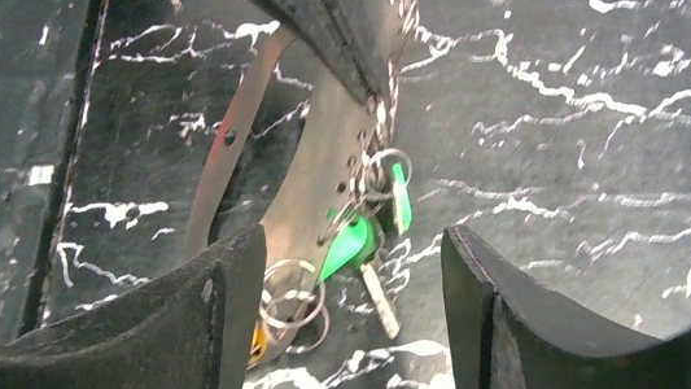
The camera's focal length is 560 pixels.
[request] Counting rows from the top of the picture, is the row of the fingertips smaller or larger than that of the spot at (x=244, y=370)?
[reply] smaller
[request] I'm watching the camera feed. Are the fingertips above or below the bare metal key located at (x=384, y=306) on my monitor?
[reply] above
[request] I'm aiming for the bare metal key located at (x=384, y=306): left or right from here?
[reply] right
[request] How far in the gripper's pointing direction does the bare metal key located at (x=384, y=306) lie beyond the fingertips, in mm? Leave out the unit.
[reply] 22
